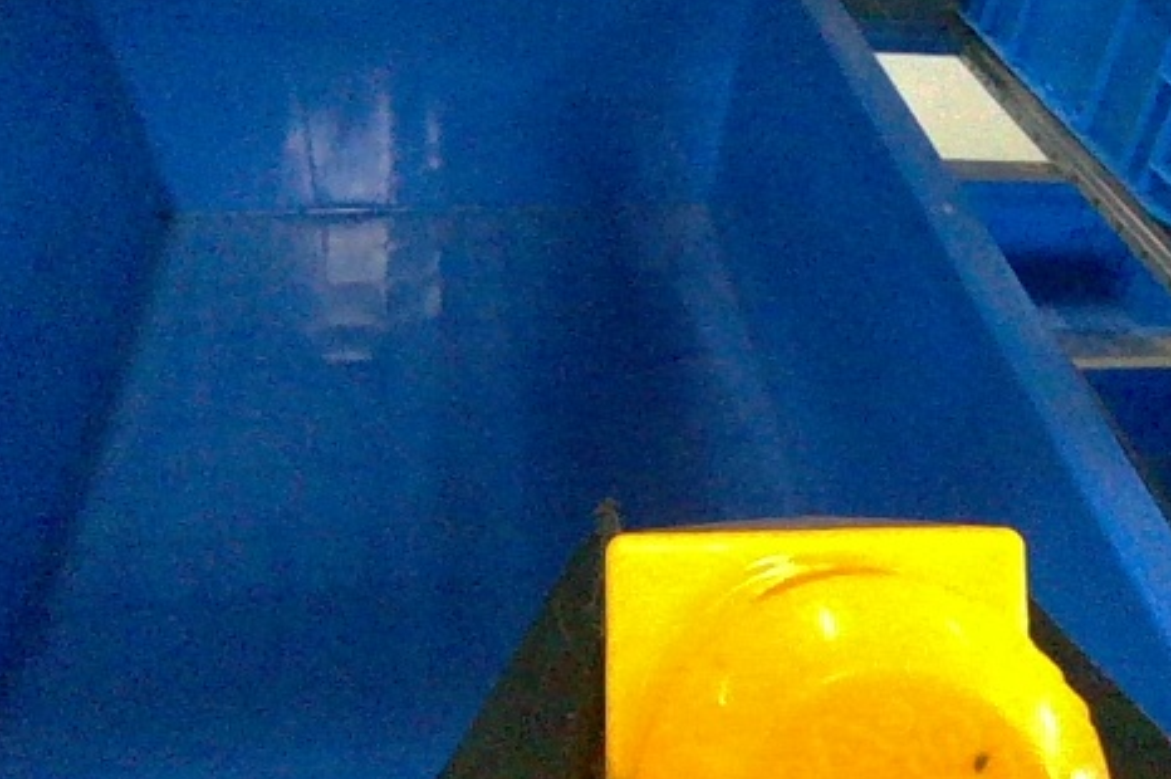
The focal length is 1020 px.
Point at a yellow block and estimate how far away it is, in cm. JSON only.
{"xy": [850, 745], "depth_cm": 6.1}
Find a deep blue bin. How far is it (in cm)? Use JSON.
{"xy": [282, 300], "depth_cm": 52.3}
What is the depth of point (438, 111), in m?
0.56
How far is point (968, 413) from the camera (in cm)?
30.8
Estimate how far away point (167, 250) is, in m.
0.54
